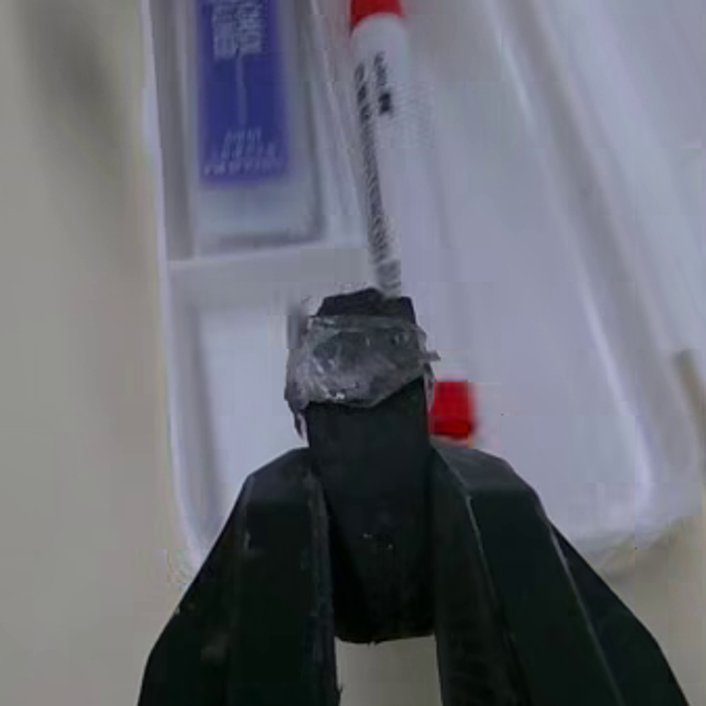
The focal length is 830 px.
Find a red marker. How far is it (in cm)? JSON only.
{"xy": [406, 226], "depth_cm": 16.0}
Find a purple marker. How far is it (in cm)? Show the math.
Position in the image: (247, 122)
Opposite edges: (184, 66), (301, 59)
Size in pixels = √((301 - 184)² + (66 - 59)²) = 117 px
Actual size ≈ 2.5 cm
Depth = focal length × actual size / size in pixels = 830 × 2.5 / 117 = 17.7 cm
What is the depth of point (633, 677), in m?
0.06
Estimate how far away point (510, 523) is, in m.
0.07
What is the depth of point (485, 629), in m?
0.07
